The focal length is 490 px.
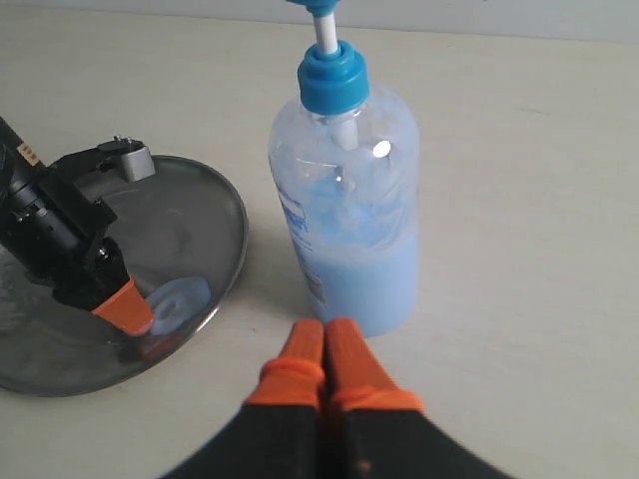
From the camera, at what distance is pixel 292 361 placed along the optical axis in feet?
0.309

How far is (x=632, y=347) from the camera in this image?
0.349m

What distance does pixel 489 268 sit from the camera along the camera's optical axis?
0.406m

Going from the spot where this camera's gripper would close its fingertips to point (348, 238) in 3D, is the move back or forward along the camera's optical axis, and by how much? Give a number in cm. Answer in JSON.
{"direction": "forward", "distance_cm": 16.3}

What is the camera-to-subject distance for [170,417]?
0.367 meters

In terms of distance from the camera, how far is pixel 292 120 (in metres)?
0.263

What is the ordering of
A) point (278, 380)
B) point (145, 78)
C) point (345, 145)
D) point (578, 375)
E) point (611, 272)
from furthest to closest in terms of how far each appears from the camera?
point (145, 78) > point (611, 272) > point (578, 375) > point (345, 145) > point (278, 380)

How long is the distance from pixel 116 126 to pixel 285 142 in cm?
41.6

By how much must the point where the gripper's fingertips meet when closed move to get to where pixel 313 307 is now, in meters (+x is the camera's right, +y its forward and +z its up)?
(-0.006, 0.286, -0.039)

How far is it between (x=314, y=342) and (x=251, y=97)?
53.8cm

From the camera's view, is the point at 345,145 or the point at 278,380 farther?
the point at 345,145

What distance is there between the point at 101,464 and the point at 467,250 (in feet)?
1.065

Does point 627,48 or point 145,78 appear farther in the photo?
point 145,78

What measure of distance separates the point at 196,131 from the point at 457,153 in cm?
29.7

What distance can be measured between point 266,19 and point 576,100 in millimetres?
429

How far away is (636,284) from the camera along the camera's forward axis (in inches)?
14.89

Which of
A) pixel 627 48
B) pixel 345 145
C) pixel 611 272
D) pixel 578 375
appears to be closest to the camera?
pixel 345 145

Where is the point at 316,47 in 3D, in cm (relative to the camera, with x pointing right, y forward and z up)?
(-0.1, 23.7, 8.3)

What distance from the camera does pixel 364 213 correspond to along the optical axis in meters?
0.271

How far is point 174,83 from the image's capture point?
0.646 meters

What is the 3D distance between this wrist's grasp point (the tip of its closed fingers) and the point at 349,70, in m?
0.155

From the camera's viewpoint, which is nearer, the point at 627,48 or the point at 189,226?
the point at 189,226

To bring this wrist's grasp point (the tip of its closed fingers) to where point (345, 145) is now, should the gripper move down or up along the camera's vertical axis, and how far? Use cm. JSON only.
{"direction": "up", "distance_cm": 7.2}

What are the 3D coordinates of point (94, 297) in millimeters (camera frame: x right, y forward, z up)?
(-151, 335, -52)

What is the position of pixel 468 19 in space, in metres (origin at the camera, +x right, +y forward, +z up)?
(0.184, 0.606, 0.246)

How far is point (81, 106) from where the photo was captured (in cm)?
64.2

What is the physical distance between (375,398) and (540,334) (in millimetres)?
327
